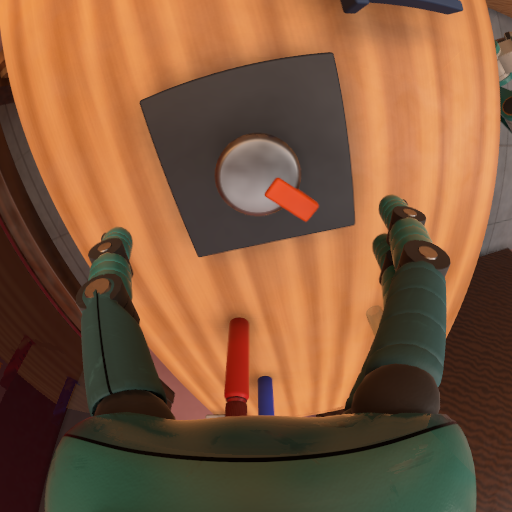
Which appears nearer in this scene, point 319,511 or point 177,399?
point 319,511

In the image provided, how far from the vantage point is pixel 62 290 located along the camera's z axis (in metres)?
0.29

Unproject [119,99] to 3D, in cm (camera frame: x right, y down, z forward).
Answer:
(-11.8, -13.5, 16.7)

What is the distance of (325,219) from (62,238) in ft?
4.49

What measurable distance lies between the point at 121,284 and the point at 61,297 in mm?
332

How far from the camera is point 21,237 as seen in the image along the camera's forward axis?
23.9 cm

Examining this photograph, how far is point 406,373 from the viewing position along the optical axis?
0.126 ft

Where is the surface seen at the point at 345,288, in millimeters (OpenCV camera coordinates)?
(108, 39, 290)

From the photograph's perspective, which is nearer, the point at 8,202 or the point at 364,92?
the point at 364,92

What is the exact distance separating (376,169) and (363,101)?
0.07 meters

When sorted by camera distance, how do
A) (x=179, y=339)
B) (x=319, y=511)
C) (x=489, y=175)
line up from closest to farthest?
(x=319, y=511) → (x=489, y=175) → (x=179, y=339)

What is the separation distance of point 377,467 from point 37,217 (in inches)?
15.60

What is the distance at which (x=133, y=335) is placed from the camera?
0.07m

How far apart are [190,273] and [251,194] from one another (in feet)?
0.52

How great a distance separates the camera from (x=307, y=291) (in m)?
0.29

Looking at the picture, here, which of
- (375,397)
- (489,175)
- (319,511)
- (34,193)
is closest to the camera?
(319,511)

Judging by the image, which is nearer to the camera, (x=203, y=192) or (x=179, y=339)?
(x=203, y=192)

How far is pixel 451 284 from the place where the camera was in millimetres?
295

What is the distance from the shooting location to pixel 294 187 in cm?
14.1

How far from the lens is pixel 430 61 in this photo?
0.14 m

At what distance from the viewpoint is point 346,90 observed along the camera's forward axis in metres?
0.17

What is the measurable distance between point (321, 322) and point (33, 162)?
1.35 meters

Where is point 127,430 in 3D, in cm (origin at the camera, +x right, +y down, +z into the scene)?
(-2.2, 3.0, 3.2)
